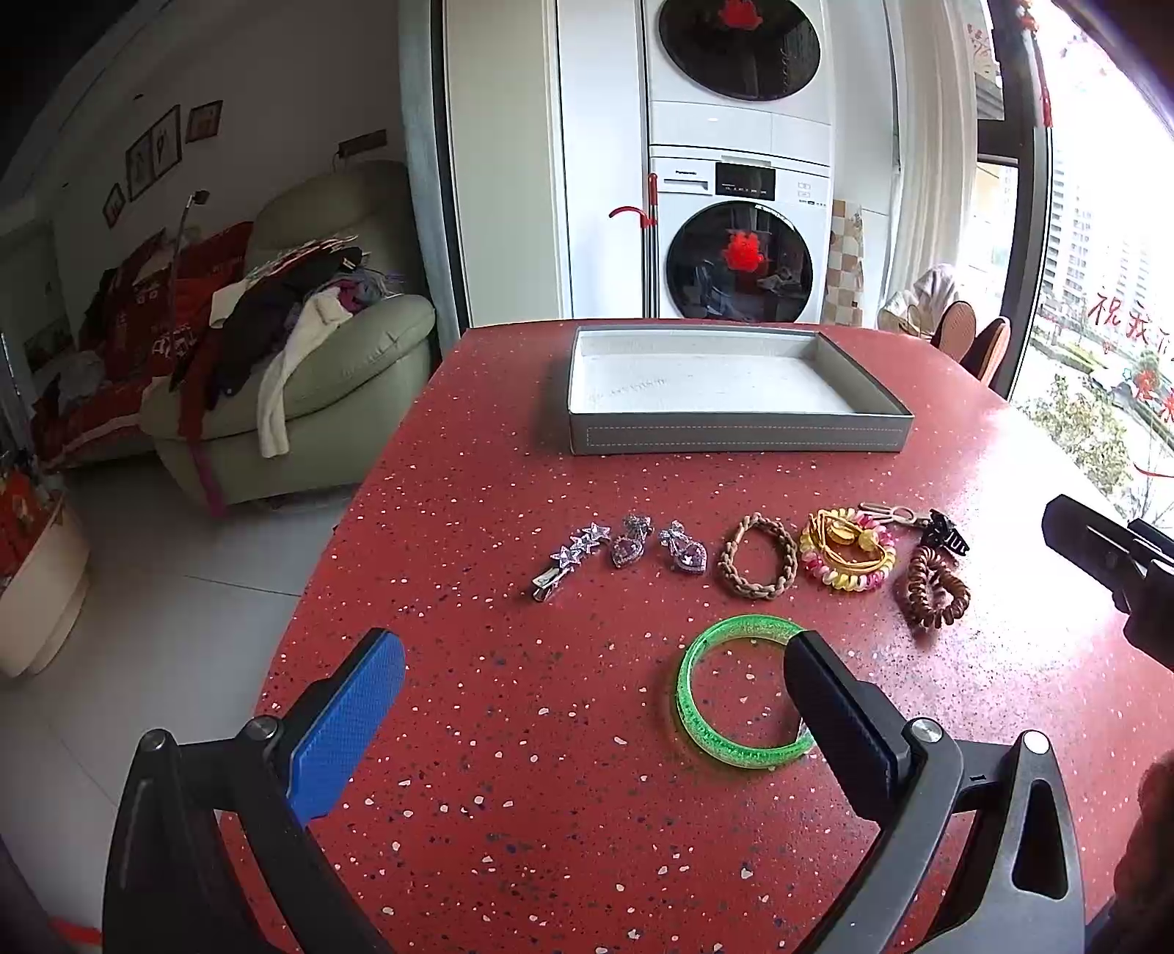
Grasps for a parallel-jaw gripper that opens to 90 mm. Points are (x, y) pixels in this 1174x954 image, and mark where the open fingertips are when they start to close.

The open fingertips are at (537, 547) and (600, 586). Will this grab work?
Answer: Yes

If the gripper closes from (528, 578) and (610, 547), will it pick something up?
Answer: No

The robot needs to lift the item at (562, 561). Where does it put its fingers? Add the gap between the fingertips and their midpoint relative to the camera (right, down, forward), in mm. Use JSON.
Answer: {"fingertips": [[552, 544], [601, 572]], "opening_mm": 37, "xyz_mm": [-9, 32, 255]}

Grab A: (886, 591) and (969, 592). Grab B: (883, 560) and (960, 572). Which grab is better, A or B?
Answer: A

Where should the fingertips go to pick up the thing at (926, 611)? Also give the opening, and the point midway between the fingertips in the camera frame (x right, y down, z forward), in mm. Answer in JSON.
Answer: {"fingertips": [[886, 587], [971, 605]], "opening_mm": 64, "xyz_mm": [197, 56, 205]}

